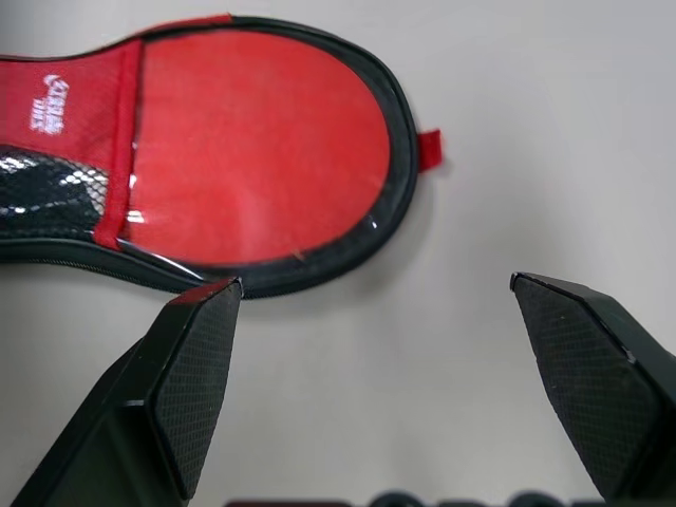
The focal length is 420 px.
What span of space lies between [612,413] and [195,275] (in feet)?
0.55

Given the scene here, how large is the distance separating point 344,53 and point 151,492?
0.23 m

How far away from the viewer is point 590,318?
0.07 metres

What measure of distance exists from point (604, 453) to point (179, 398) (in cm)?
7.1

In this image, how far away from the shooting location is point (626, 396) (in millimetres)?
64

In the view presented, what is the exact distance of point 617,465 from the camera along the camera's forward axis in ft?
0.22

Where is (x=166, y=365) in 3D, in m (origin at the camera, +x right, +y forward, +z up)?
(-0.025, 0.064, -0.017)

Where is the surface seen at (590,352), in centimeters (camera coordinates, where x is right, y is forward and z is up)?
(4.5, 7.2, -1.7)

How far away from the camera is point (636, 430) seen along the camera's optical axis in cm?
6.2

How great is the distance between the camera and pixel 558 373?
84 millimetres

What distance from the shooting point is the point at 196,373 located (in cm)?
7.3

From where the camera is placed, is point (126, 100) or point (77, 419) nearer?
point (77, 419)

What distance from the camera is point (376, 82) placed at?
0.762ft

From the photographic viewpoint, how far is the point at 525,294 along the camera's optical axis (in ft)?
0.33

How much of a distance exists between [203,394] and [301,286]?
125 mm

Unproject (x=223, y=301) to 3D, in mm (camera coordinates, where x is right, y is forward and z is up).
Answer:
(-23, 89, -10)

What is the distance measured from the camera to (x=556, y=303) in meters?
0.09

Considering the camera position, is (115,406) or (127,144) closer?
(115,406)

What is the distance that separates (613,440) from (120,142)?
0.734 feet

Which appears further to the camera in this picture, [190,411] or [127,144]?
[127,144]

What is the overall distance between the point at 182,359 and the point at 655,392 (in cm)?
7.1
